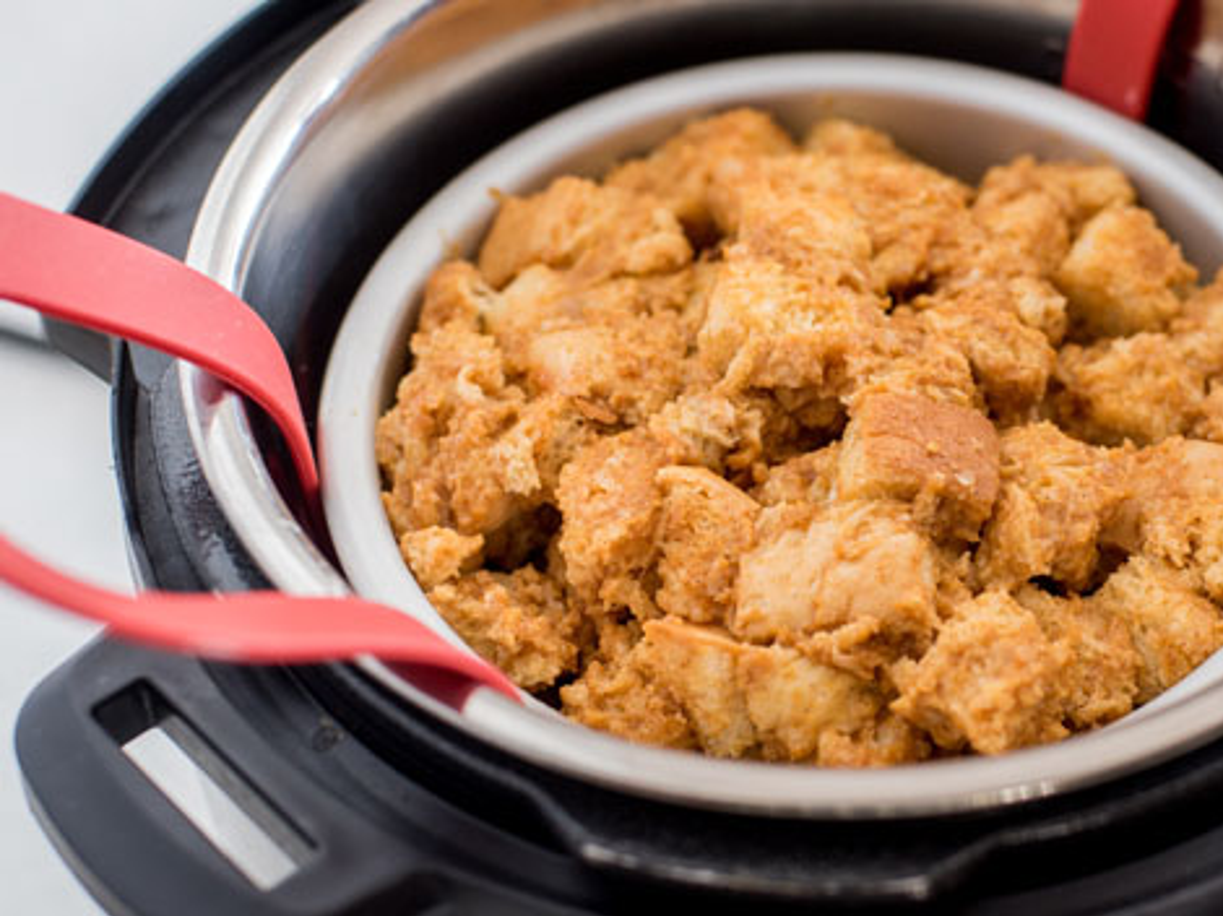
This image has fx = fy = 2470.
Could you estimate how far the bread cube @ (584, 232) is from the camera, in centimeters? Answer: 52
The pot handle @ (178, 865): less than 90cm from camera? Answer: yes
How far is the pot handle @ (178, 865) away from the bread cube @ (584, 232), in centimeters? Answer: 17
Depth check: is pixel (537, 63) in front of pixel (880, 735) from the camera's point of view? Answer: no
